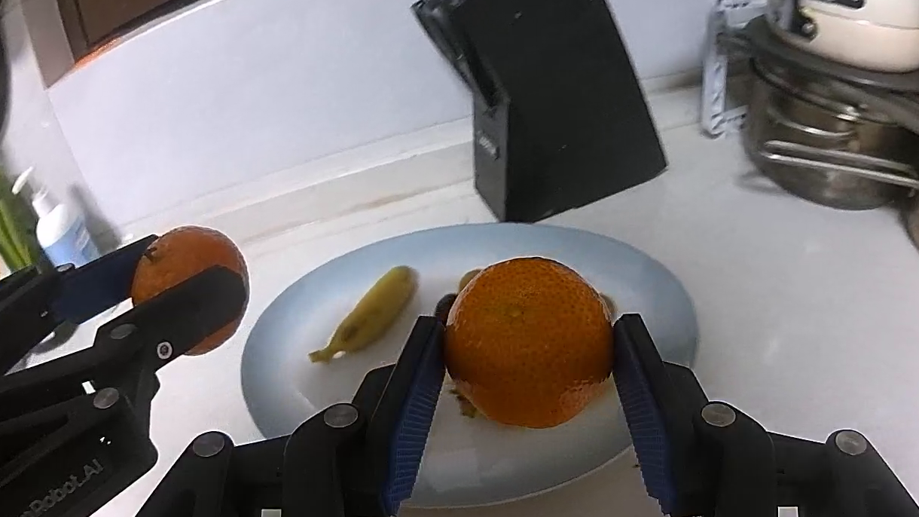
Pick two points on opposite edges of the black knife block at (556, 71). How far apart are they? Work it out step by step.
Actual size: about 12.6 cm
Endpoints: (474, 100), (624, 47)
Apparent size = sqrt((624 - 474)^2 + (100 - 47)^2) = 159 px
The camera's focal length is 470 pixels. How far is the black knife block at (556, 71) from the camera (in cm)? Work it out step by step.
Distance from the camera = focal length * actual size / apparent size = 470 * 12.6 / 159 = 37.2 cm
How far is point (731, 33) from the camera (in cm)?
40.6
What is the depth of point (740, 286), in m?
0.315
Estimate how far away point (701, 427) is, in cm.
7.0
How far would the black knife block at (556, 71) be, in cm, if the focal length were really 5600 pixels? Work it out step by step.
Distance from the camera = focal length * actual size / apparent size = 5600 * 12.6 / 159 = 443.8 cm
